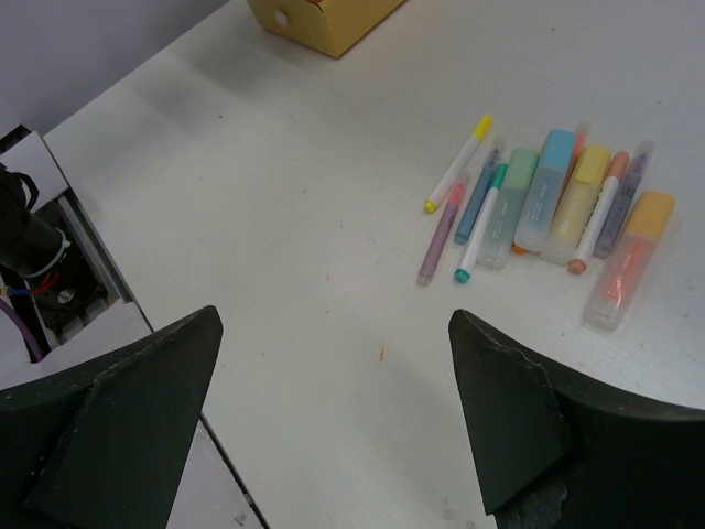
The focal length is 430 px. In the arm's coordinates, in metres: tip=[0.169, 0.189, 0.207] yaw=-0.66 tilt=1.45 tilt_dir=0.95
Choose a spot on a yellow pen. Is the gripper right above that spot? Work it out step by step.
Yellow pen: at (581, 193)
Spot straight below the gripper: (417, 433)
Gap right in the picture ≈ 0.150 m
Gap up in the picture ≈ 0.176 m
Picture right, in the arm's axes = (cos(yaw), sin(yaw)) = (cos(-0.66), sin(-0.66)) = (0.790, -0.613)
Picture up, in the arm's axes = (-sin(yaw), cos(yaw)) = (0.613, 0.790)
Move = gap right × picture right + gap up × picture up = 0.150 × (0.790, -0.613) + 0.176 × (0.613, 0.790) = (0.226, 0.047) m
Goal = tip + move = (0.169, 0.189) + (0.226, 0.047) = (0.395, 0.236) m
Length of the move = √(0.226² + 0.047²) = 0.231 m
Lined up (within 0.02 m)? 0.231 ≥ 0.02, so no
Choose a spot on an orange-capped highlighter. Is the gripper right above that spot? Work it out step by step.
Orange-capped highlighter: at (613, 294)
Spot straight below the gripper: (417, 433)
Gap right in the picture ≈ 0.149 m
Gap up in the picture ≈ 0.085 m
Picture right, in the arm's axes = (cos(yaw), sin(yaw)) = (cos(-0.66), sin(-0.66)) = (0.790, -0.613)
Picture up, in the arm's axes = (-sin(yaw), cos(yaw)) = (0.613, 0.790)
Move = gap right × picture right + gap up × picture up = 0.149 × (0.790, -0.613) + 0.085 × (0.613, 0.790) = (0.170, -0.024) m
Goal = tip + move = (0.169, 0.189) + (0.170, -0.024) = (0.339, 0.165) m
Length of the move = √(0.170² + (-0.024)²) = 0.172 m
Lined up (within 0.02 m)? 0.172 ≥ 0.02, so no
